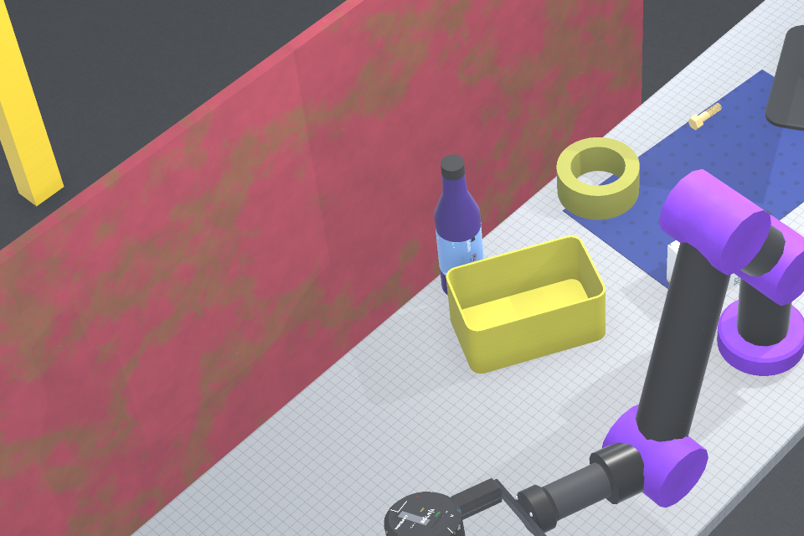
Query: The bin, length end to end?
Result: 0.20 metres
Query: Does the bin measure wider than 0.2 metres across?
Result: no
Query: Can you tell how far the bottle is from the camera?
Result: 2.31 metres
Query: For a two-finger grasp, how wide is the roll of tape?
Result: 0.11 metres
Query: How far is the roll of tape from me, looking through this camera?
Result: 2.45 metres
